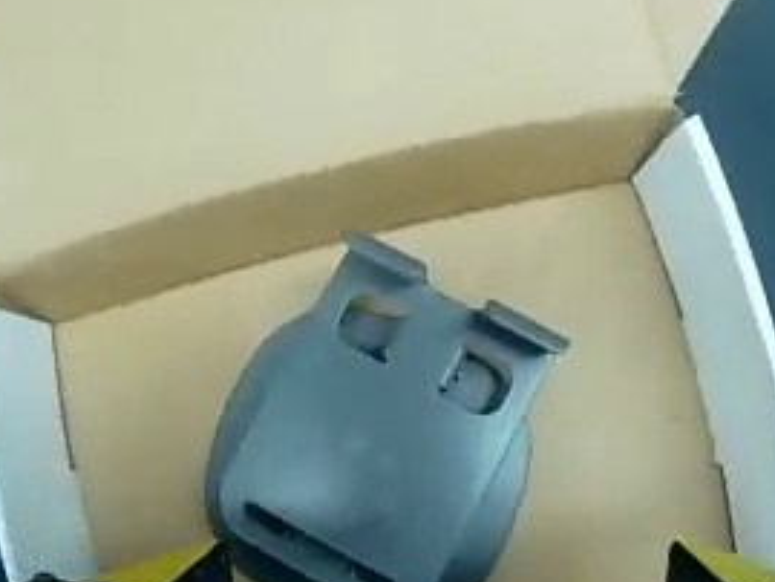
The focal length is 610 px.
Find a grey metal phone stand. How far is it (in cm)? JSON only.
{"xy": [370, 456], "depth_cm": 14.8}
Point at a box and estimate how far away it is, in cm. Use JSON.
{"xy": [21, 453], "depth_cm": 13.3}
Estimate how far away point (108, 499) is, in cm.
15.9
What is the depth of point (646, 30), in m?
0.14
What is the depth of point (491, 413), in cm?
15.2
